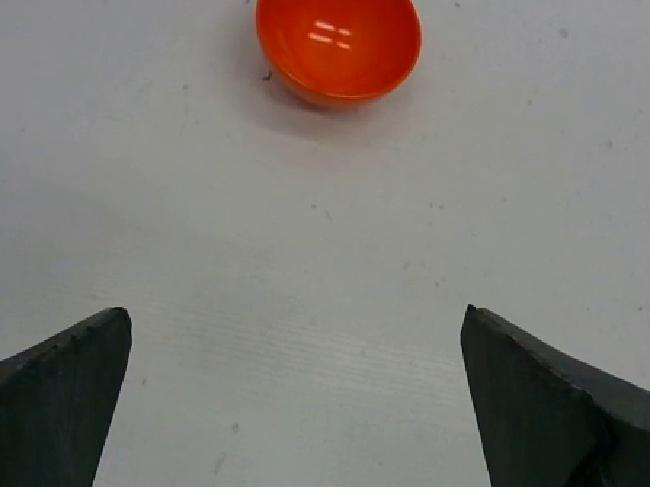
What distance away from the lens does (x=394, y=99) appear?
432 mm

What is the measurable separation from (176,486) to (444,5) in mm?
411

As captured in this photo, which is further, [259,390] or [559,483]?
[259,390]

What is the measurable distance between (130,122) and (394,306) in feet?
0.72

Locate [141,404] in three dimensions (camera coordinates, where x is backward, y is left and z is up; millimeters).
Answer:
(-335, 109, -96)

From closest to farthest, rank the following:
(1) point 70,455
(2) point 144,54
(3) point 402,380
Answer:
(1) point 70,455, (3) point 402,380, (2) point 144,54

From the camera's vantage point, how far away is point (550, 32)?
1.585ft

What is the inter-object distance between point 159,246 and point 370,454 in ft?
0.62

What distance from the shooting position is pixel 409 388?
37.0 centimetres

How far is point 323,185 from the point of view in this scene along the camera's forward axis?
0.40 meters

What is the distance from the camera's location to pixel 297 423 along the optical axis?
1.147 ft

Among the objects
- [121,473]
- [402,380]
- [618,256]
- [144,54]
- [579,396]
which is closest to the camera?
[579,396]

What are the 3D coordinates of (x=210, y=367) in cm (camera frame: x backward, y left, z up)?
(-34.9, 7.1, -7.6)

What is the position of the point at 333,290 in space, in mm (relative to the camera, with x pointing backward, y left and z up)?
(-379, -6, -31)

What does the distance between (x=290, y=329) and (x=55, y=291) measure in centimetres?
14.6

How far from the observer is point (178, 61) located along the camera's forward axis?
0.41 m

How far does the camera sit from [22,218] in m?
0.35

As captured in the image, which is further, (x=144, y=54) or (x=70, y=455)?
(x=144, y=54)

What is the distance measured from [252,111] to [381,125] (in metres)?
0.10

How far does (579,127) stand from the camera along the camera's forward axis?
0.46m

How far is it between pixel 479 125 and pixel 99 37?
287mm

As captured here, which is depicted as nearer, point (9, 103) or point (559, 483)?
point (559, 483)

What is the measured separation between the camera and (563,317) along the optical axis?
16.03 inches
